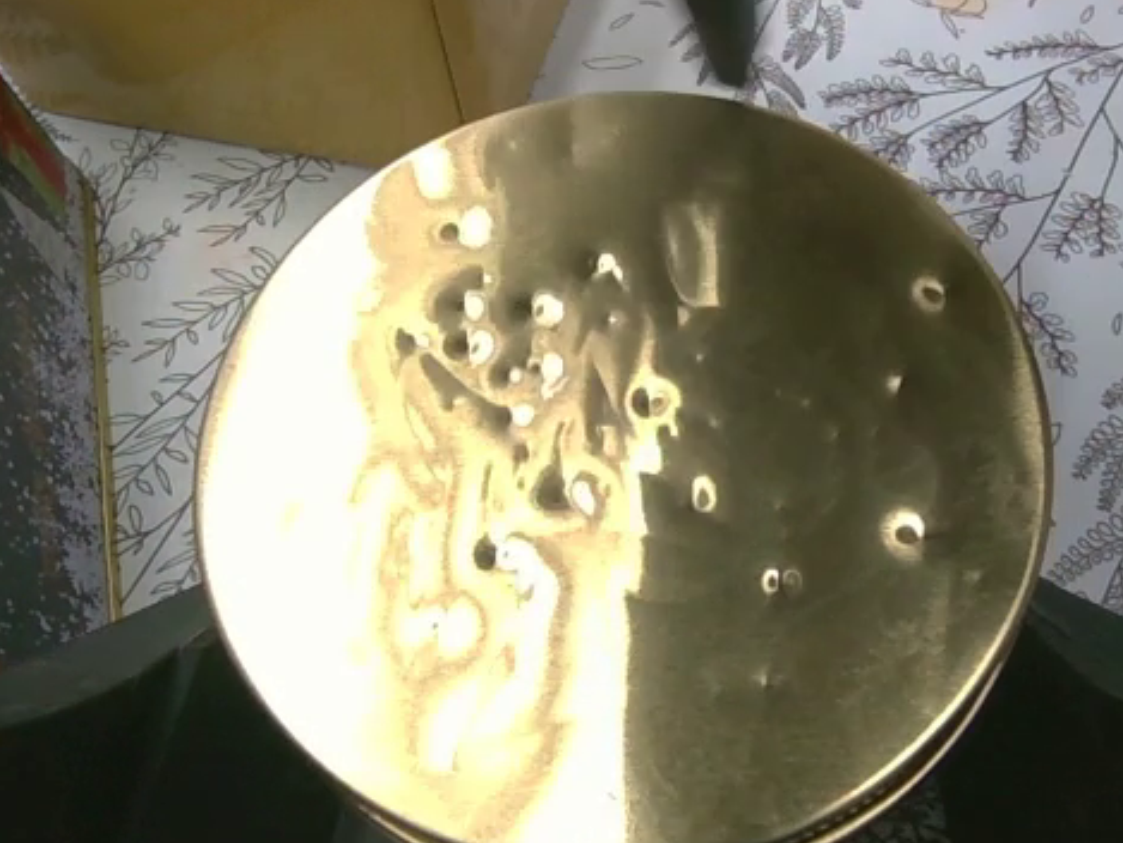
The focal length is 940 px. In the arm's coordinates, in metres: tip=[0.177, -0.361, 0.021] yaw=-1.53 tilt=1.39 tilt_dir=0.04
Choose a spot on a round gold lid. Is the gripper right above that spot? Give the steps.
Round gold lid: pixel (623, 461)
Going straight down, the gripper lands at: (640, 529)
Offset right in the image ≈ 0.000 m
Offset up in the image ≈ -0.018 m (measured in the arm's xy plane; from this camera angle, the point appears above the landing spot)
Image right, in the arm's axes = (cos(yaw), sin(yaw)) = (cos(-1.53), sin(-1.53)) = (0.041, -0.999)
Image up, in the arm's axes = (-sin(yaw), cos(yaw)) = (0.999, 0.041)
Move = offset right × image right + offset up × image up = 0.000 × (0.041, -0.999) + (-0.018) × (0.999, 0.041) = (-0.018, -0.001) m
New position = tip + move = (0.177, -0.361) + (-0.018, -0.001) = (0.159, -0.362) m
Distance to move = √((-0.018)² + (-0.001)²) = 0.018 m
Lined up (within 0.02 m)? 0.018 < 0.02, so yes
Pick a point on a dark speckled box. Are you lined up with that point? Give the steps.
Dark speckled box: pixel (5, 532)
Going straight down, the gripper lands at: (640, 529)
Offset right in the image ≈ -0.084 m
Offset up in the image ≈ -0.011 m
Image right, in the arm's axes = (cos(yaw), sin(yaw)) = (cos(-1.53), sin(-1.53)) = (0.041, -0.999)
Image up, in the arm's axes = (-sin(yaw), cos(yaw)) = (0.999, 0.041)
Move = offset right × image right + offset up × image up = -0.084 × (0.041, -0.999) + (-0.011) × (0.999, 0.041) = (-0.014, 0.083) m
New position = tip + move = (0.177, -0.361) + (-0.014, 0.083) = (0.163, -0.278) m
Distance to move = √((-0.014)² + 0.083²) = 0.084 m
Lined up (within 0.02 m)? 0.084 ≥ 0.02, so no
